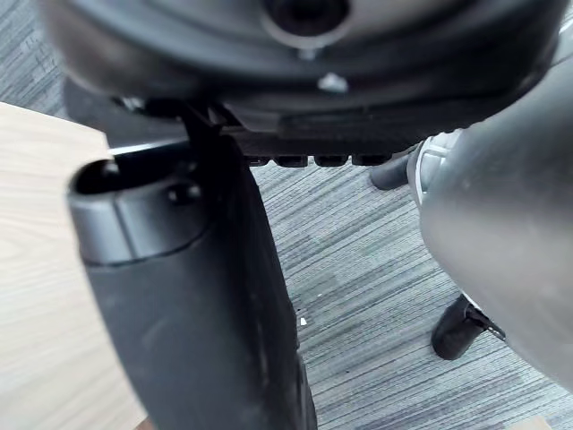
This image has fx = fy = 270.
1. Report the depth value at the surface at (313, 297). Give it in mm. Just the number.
638
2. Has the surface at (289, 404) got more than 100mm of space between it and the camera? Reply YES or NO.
NO
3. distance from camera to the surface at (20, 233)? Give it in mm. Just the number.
303
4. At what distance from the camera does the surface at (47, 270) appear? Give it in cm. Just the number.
30.8
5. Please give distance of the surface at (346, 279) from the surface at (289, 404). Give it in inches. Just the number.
22.4
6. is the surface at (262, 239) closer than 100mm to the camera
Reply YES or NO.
YES
